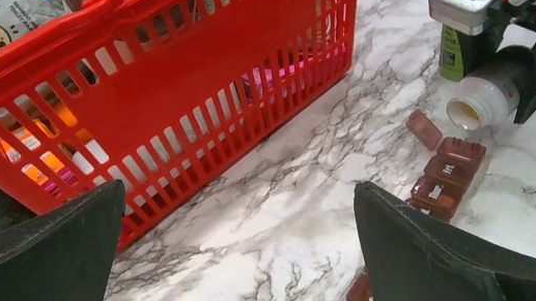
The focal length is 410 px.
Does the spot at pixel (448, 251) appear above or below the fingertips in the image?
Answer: In the image, the spot at pixel (448, 251) is below the fingertips.
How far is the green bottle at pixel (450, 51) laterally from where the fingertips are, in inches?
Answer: The lateral offset of the green bottle at pixel (450, 51) from the gripper fingertips is 9.0 in to the right.
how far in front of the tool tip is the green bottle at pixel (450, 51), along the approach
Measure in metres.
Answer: The gripper's remaining advance to be level with the green bottle at pixel (450, 51) is 0.293 m.
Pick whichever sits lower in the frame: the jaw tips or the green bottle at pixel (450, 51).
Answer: In the frame, the jaw tips appear lower than the green bottle at pixel (450, 51).
